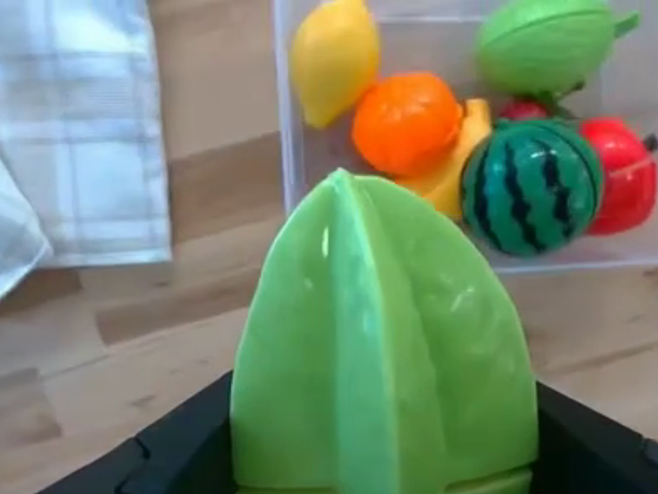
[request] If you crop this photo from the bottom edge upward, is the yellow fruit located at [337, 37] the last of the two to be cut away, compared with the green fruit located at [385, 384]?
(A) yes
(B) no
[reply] (A)
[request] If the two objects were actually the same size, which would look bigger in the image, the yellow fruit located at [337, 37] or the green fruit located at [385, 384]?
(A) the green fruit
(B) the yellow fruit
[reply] (A)
